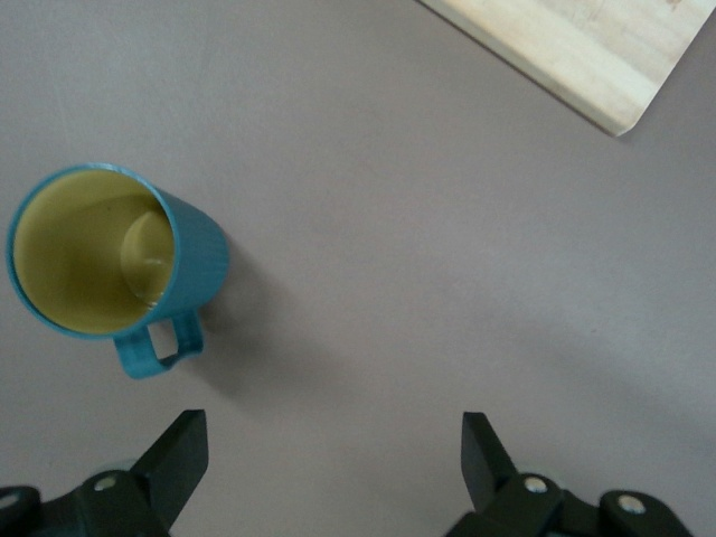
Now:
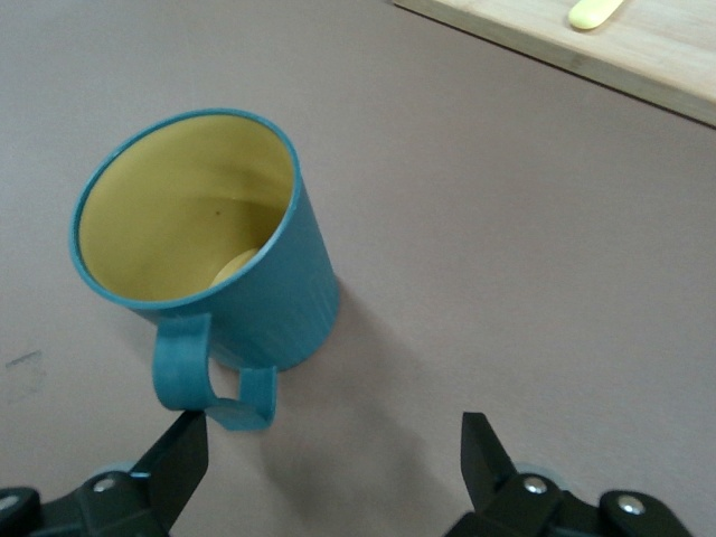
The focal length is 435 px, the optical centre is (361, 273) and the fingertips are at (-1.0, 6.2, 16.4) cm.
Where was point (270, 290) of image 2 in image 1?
[184, 293]
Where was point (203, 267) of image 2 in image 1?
[113, 236]
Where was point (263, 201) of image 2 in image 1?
[142, 193]
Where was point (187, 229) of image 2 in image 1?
[91, 225]
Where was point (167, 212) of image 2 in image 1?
[68, 224]
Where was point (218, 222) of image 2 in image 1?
[112, 212]
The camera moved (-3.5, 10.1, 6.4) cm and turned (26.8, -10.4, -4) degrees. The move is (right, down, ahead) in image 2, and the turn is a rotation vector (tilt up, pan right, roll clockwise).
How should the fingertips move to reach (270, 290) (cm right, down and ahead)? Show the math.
In image 1: (184, 293)
Lens distortion: small
Without the rotation = (184, 293) rotated by (-26.8, 10.4, 4) degrees = (246, 499)
Shift in y = 499 − 290 = 209 px
Pixels from centre = 499 − 273 = 226 px
Depth = (focal length × move down − pixels from centre × move ahead) ÷ shift = (435 × 10.1 − 226 × 6.4) ÷ 209 = (4393.5 − 1446.4) ÷ 209 = 2947.1 ÷ 209 = 14.1 cm
Right of the camera = (x − centre x) × depth ÷ focal length = (270 − 361) × 14.1 ÷ 435 = -2.9 cm
Down from the camera = (y − centre y) × depth ÷ focal length = (290 − 273) × 14.1 ÷ 435 = 0.6 cm
Offset = (right, down, depth) − fingertips = (-2.9, 0.6, 14.1) − (-1.0, 6.2, 16.4) = (-1.9, -5.6, -2.3) cm
If I closed now, would that point be between the fingertips? no
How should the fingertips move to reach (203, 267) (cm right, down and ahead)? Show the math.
In image 1: (113, 236)
Lens distortion: small
Without the rotation = (113, 236) rotated by (-26.8, 10.4, 4) degrees = (194, 428)
Shift in y = 428 − 267 = 161 px
Pixels from centre = 428 − 273 = 155 px
Depth = (focal length × move down − pixels from centre × move ahead) ÷ shift = (435 × 10.1 − 155 × 6.4) ÷ 161 = (4393.5 − 992) ÷ 161 = 3401.5 ÷ 161 = 21.1 cm
Right of the camera = (x − centre x) × depth ÷ focal length = (203 − 361) × 21.1 ÷ 435 = -7.7 cm
Down from the camera = (y − centre y) × depth ÷ focal length = (267 − 273) × 21.1 ÷ 435 = -0.3 cm
Offset = (right, down, depth) − fingertips = (-7.7, -0.3, 21.1) − (-1.0, 6.2, 16.4) = (-6.7, -6.5, 4.7) cm
If I closed now, would that point be between the fingertips? no
